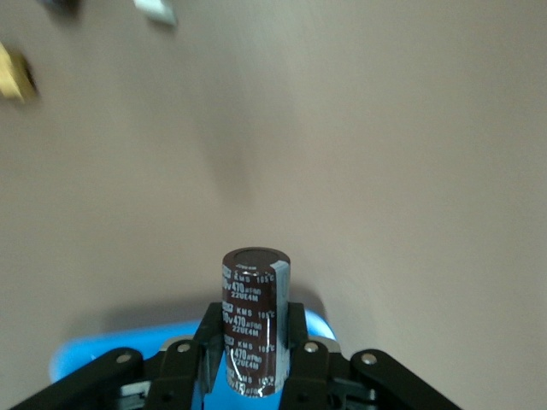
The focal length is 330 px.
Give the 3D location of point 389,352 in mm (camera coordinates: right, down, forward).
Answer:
(111, 141, 324)

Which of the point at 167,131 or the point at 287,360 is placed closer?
the point at 287,360

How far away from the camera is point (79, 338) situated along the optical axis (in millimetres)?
330

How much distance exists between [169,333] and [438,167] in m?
0.279

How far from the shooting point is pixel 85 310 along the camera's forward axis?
325mm

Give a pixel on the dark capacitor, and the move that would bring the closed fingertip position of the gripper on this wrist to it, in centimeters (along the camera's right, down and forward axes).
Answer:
[253,319], offset (0.1, -1.6, -2.8)

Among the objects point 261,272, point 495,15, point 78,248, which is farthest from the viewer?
point 78,248

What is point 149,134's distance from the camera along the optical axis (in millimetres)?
296

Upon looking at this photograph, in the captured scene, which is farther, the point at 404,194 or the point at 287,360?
the point at 404,194

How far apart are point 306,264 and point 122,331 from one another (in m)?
0.195

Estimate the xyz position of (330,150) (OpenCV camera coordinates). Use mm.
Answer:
(48, -51, 295)

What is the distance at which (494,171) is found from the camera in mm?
293

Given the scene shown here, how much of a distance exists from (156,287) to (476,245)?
30.4 centimetres

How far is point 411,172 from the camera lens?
0.296 metres

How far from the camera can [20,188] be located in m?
0.307

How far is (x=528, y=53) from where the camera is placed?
277 millimetres

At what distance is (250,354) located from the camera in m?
0.138

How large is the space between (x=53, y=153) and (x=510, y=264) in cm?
43.6
